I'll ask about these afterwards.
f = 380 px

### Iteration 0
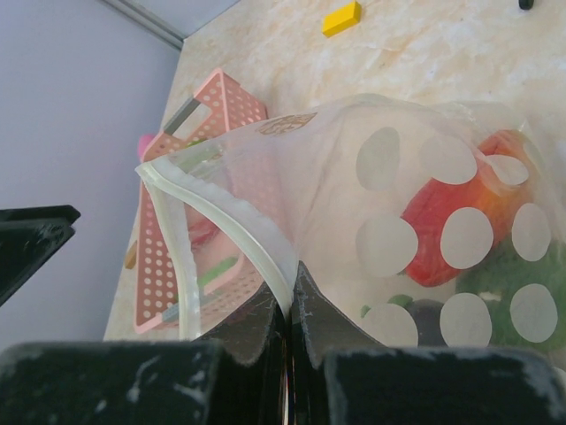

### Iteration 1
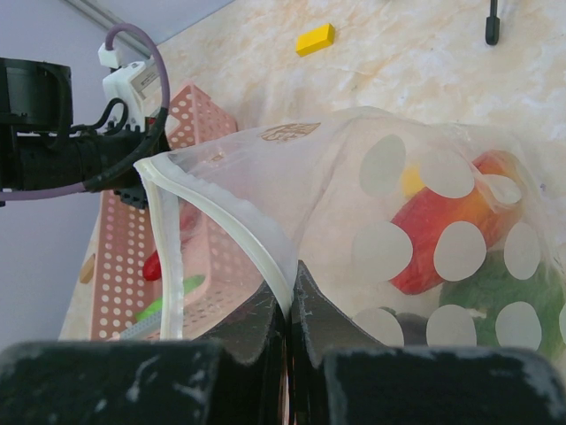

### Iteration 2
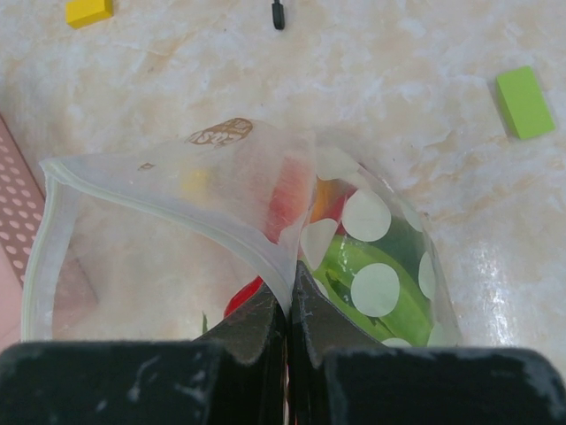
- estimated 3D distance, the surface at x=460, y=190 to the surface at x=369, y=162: 77 millimeters
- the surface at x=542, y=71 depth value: 293 millimeters
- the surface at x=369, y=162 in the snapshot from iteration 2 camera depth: 321 millimeters
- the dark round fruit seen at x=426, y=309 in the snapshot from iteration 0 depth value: 168 millimeters
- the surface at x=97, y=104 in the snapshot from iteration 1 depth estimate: 813 millimeters
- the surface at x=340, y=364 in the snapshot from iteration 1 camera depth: 32 millimeters
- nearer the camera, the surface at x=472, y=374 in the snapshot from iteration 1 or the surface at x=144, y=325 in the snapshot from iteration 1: The surface at x=472, y=374 in the snapshot from iteration 1
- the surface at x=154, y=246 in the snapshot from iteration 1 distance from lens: 571 millimeters
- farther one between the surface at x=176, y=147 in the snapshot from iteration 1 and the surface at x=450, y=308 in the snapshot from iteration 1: The surface at x=176, y=147 in the snapshot from iteration 1
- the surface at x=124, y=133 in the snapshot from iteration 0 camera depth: 824 millimeters
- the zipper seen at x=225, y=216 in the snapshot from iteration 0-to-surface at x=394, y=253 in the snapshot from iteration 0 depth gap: 40 millimeters
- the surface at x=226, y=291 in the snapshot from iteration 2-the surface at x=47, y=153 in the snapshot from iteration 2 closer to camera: The surface at x=226, y=291 in the snapshot from iteration 2
